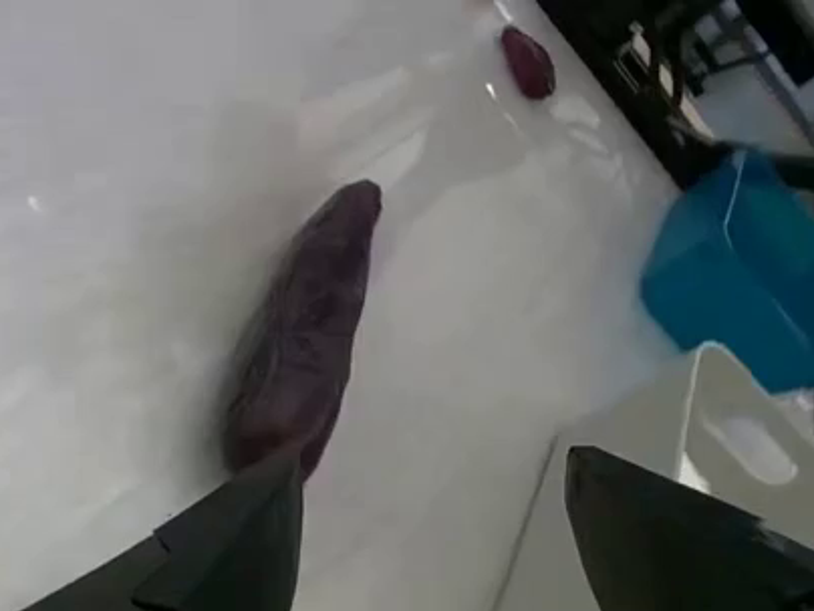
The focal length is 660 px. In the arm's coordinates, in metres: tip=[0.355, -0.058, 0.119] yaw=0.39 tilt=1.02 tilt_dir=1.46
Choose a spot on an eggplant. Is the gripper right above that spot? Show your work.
Eggplant: at (303, 329)
Going straight down, the gripper lands at: (158, 586)
Offset right in the image: about 0.021 m
Offset up in the image: about 0.077 m
Image right, in the arm's axes = (cos(yaw), sin(yaw)) = (cos(0.39), sin(0.39)) = (0.925, 0.380)
Image up, in the arm's axes = (-sin(yaw), cos(yaw)) = (-0.380, 0.925)
Move = offset right * image right + offset up * image up = 0.021 * (0.925, 0.380) + 0.077 * (-0.380, 0.925) = (-0.010, 0.079) m
Goal = tip + move = (0.355, -0.058) + (-0.010, 0.079) = (0.345, 0.021) m
Length of the move = sqrt((-0.010)^2 + 0.079^2) = 0.080 m
Lined up (within 0.02 m)? 0.080 >= 0.02, so no
